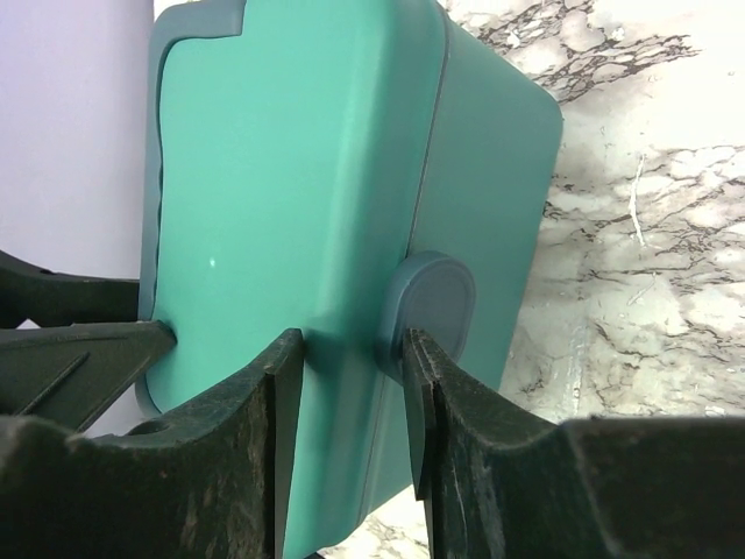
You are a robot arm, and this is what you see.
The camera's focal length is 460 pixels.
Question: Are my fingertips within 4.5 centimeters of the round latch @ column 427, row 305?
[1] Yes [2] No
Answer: [1] Yes

